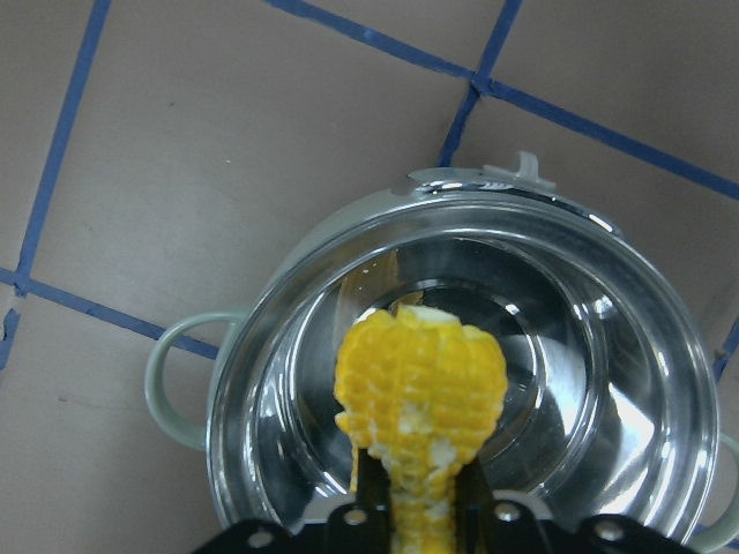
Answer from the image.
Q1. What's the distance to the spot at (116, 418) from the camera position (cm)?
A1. About 39.6 cm from the camera.

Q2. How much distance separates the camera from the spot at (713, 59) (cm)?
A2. Estimated at 35.2 cm.

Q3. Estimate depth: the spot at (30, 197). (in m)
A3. Its depth is about 0.368 m.

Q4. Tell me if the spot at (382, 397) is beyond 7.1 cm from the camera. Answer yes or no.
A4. yes

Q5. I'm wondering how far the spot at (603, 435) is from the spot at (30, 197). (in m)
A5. Around 0.403 m.

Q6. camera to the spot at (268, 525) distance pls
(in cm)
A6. 10.9 cm.

